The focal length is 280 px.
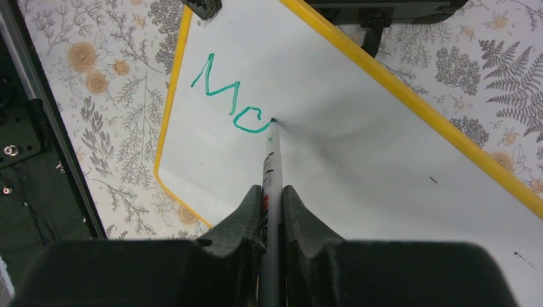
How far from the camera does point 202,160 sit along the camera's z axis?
0.856 feet

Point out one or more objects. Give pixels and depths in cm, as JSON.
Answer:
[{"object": "green-tipped marker", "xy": [271, 162], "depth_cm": 14.8}]

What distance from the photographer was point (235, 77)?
178 mm

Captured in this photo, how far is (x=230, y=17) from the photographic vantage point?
6.05 inches

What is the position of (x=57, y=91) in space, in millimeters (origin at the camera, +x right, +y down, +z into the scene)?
(-293, -88, 370)

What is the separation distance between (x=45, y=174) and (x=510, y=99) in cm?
63.0

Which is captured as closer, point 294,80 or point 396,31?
point 294,80

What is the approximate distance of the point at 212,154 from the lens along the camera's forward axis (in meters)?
0.246

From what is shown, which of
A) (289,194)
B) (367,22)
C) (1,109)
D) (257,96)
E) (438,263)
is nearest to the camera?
(438,263)

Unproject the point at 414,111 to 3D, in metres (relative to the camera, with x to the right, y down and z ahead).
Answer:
(0.069, -0.022, 0.134)

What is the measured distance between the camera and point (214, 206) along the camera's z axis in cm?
30.6

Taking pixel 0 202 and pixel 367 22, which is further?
pixel 0 202

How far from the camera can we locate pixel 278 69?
158 millimetres

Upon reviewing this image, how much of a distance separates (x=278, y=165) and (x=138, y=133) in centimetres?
29.0

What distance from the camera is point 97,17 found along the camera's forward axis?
37.0cm

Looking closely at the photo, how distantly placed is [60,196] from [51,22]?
0.773 feet

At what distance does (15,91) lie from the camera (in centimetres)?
36.3

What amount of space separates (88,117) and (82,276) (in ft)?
1.355
